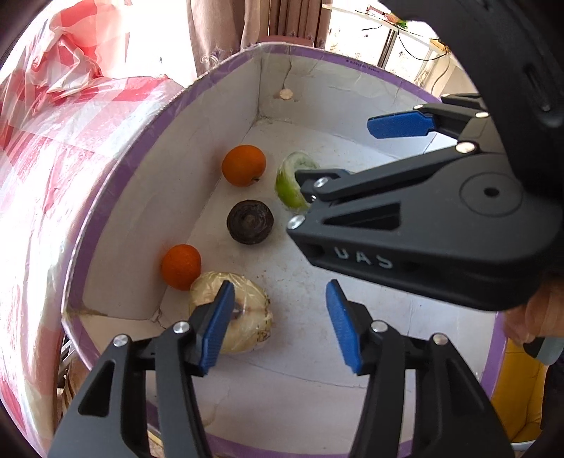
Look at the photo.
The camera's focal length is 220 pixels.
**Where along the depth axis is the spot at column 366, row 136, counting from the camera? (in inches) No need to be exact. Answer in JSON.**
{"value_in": 10}

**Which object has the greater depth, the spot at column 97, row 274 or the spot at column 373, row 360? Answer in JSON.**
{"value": "spot at column 97, row 274"}

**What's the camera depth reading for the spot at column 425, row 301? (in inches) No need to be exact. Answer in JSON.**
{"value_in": 7}

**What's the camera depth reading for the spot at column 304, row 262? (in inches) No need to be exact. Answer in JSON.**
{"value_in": 8}

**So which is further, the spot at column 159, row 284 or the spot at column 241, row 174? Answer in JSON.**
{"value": "spot at column 241, row 174"}

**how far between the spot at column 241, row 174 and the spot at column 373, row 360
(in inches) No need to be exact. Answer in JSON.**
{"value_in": 7}

